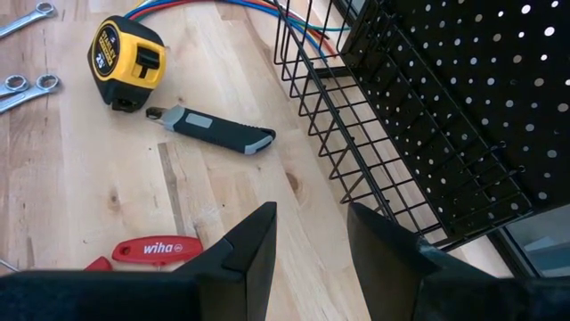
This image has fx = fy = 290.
Operator: How much do the fingers need to go left or right to get in line with the tape measure seen at (127, 52) (cm)?
Robot: 16.9 cm left
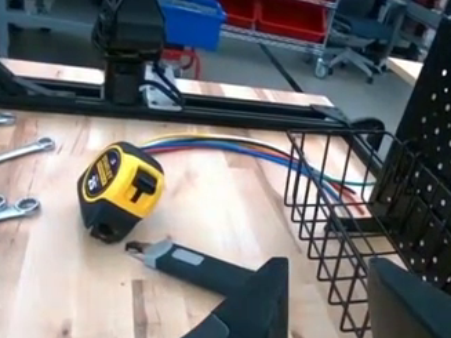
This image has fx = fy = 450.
Operator: How much do the fingers need to go left or right to get in line with the tape measure (cm)?
Robot: 16.0 cm left
